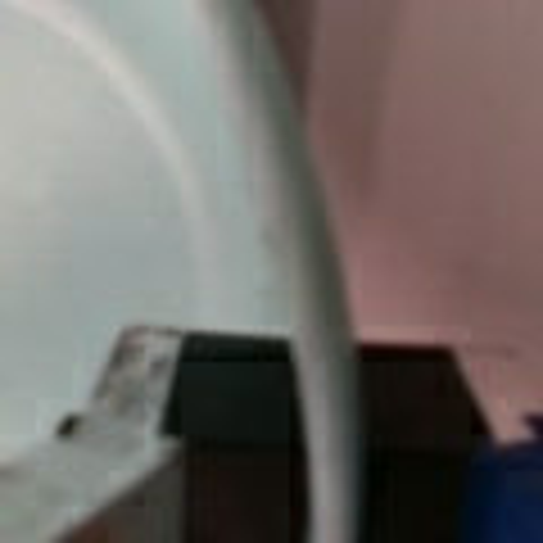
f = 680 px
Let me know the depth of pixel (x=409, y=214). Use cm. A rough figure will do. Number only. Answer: 17
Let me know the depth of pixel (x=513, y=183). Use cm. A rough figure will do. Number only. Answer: 15
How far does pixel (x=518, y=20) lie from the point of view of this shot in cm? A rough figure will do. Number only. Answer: 14
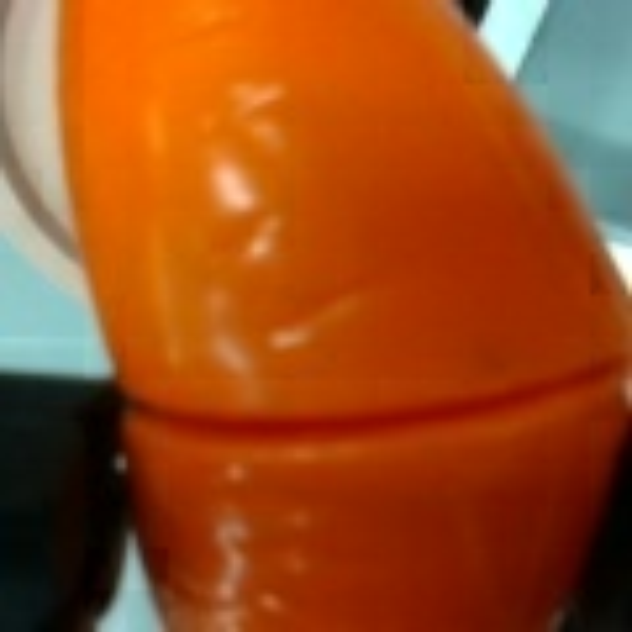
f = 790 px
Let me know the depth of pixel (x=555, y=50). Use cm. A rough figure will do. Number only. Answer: 25
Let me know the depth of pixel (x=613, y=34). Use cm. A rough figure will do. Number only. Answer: 24
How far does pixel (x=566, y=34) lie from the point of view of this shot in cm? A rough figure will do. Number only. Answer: 24
